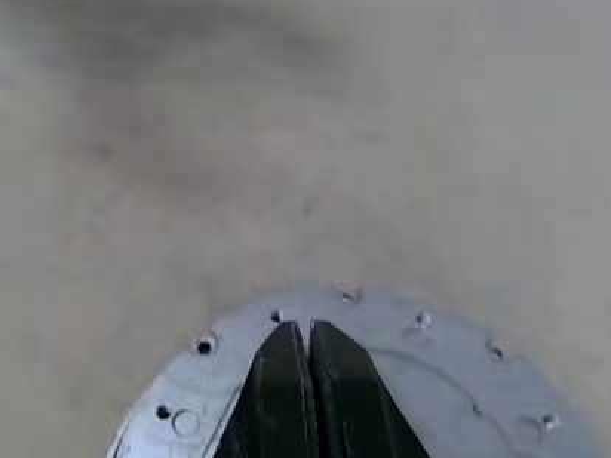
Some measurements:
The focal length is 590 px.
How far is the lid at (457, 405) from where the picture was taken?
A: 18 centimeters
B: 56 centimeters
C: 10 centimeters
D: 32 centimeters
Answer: C
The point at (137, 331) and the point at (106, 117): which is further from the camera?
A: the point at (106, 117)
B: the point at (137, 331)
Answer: A
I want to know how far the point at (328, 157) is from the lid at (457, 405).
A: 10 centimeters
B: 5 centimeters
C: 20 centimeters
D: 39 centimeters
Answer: A
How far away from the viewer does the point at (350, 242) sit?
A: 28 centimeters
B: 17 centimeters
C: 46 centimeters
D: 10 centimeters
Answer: B
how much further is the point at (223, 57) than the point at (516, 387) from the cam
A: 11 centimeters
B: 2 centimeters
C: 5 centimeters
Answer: A
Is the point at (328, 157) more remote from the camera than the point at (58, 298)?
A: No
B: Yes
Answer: B
